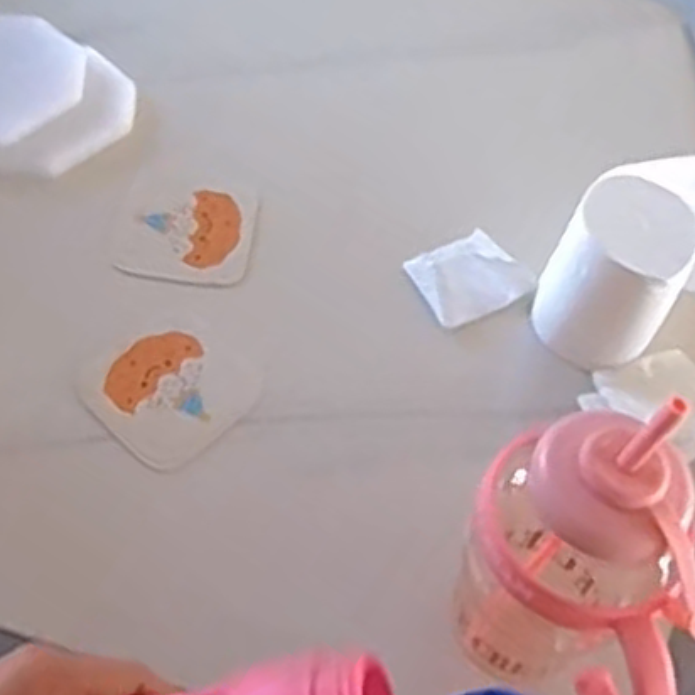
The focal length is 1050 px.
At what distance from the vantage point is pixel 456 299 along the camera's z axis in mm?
839

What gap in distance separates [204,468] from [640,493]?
33.9 centimetres

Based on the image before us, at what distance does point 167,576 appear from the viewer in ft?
2.462

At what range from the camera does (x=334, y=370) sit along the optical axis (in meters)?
0.804

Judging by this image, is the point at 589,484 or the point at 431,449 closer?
the point at 589,484

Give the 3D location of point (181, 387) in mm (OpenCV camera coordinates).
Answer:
(-124, 29, 778)

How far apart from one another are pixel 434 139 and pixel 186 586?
0.440 m

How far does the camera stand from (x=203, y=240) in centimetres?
84.6

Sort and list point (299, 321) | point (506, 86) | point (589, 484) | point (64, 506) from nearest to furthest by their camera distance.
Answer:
point (589, 484)
point (64, 506)
point (299, 321)
point (506, 86)

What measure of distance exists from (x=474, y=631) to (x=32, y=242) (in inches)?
17.45

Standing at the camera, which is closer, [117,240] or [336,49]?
[117,240]

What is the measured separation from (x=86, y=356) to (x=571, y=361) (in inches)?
14.55

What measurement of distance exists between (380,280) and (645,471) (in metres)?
0.365

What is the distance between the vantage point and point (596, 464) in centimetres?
52.2

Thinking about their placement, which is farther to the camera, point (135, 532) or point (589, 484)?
point (135, 532)

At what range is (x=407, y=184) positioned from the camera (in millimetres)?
907

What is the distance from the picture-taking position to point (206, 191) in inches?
34.42

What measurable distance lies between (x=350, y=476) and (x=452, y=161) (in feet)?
1.017

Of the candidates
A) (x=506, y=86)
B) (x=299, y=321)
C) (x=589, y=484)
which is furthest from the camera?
(x=506, y=86)

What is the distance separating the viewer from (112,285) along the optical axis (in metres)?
0.811

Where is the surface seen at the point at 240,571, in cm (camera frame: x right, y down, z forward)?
(-7.8, 15.8, 76.1)

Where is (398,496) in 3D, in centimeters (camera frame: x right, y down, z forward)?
(3.5, 10.6, 77.8)

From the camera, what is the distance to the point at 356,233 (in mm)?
868
